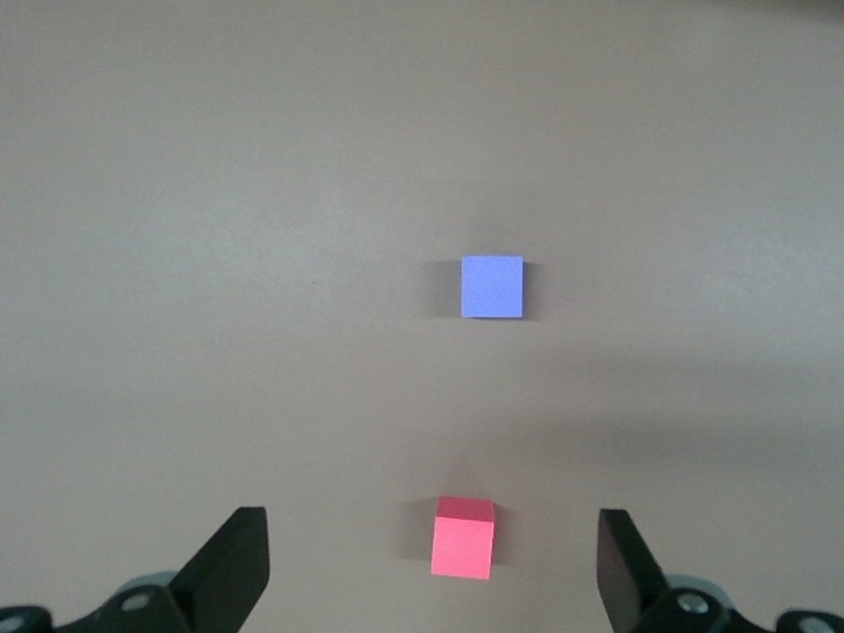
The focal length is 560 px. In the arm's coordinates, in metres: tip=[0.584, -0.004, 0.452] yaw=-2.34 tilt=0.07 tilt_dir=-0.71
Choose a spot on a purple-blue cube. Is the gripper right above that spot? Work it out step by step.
Purple-blue cube: at (494, 278)
Spot straight below the gripper: (461, 377)
Offset right in the image ≈ 0.036 m
Offset up in the image ≈ 0.103 m
Image right, in the arm's axes = (cos(yaw), sin(yaw)) = (cos(-2.34), sin(-2.34)) = (-0.696, -0.718)
Image up, in the arm's axes = (-sin(yaw), cos(yaw)) = (0.718, -0.696)
Move = offset right × image right + offset up × image up = 0.036 × (-0.696, -0.718) + 0.103 × (0.718, -0.696) = (0.049, -0.098) m
Goal = tip + move = (0.584, -0.004) + (0.049, -0.098) = (0.633, -0.102) m
Length of the move = √(0.049² + (-0.098)²) = 0.110 m
Lined up (within 0.02 m)? 0.110 ≥ 0.02, so no
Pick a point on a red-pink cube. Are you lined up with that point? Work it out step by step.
Red-pink cube: at (465, 522)
Spot straight below the gripper: (461, 377)
Offset right in the image ≈ 0.002 m
Offset up in the image ≈ -0.143 m
Image right, in the arm's axes = (cos(yaw), sin(yaw)) = (cos(-2.34), sin(-2.34)) = (-0.696, -0.718)
Image up, in the arm's axes = (-sin(yaw), cos(yaw)) = (0.718, -0.696)
Move = offset right × image right + offset up × image up = 0.002 × (-0.696, -0.718) + (-0.143) × (0.718, -0.696) = (-0.104, 0.098) m
Goal = tip + move = (0.584, -0.004) + (-0.104, 0.098) = (0.480, 0.094) m
Length of the move = √((-0.104)² + 0.098²) = 0.143 m
Lined up (within 0.02 m)? 0.143 ≥ 0.02, so no
